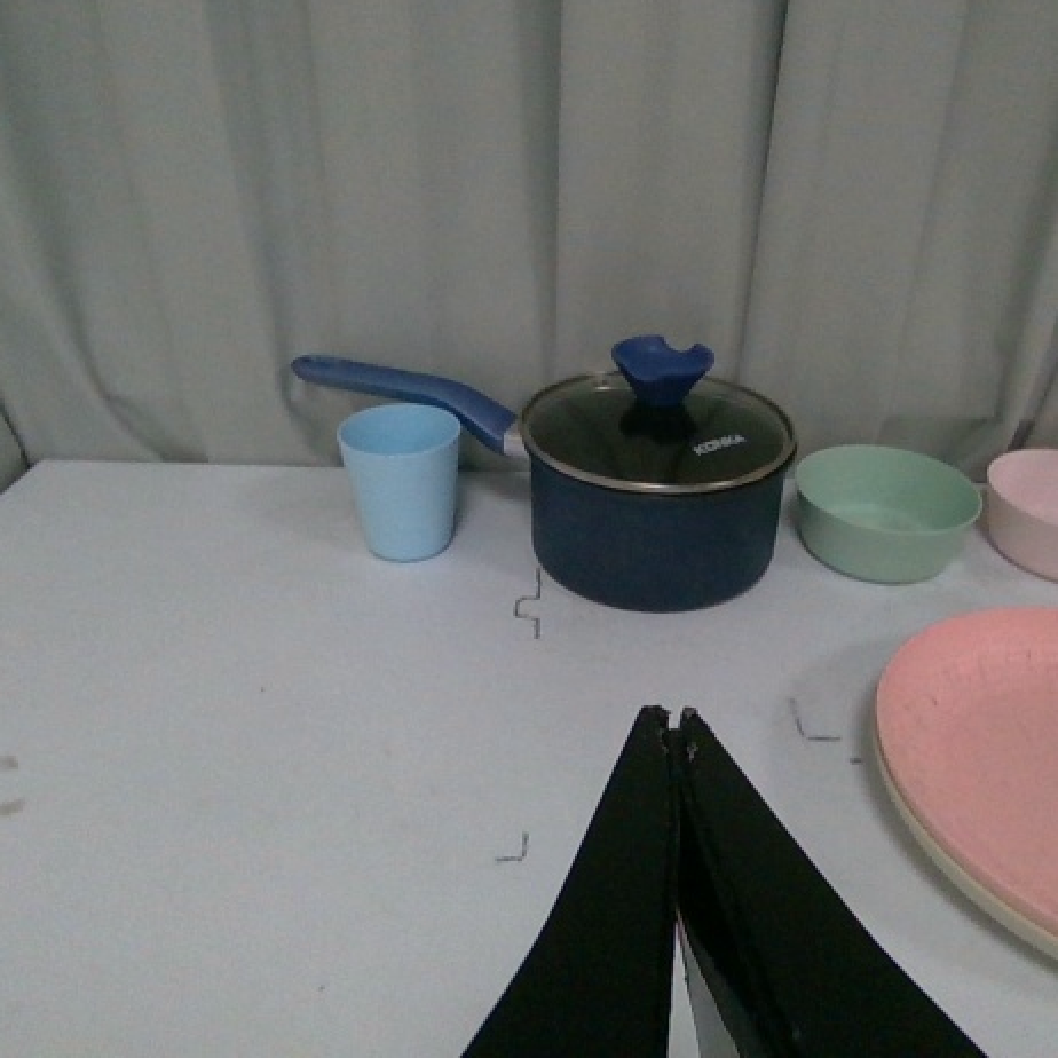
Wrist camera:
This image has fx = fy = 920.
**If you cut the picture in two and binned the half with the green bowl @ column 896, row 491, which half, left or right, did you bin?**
right

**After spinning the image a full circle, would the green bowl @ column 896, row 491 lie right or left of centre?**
right

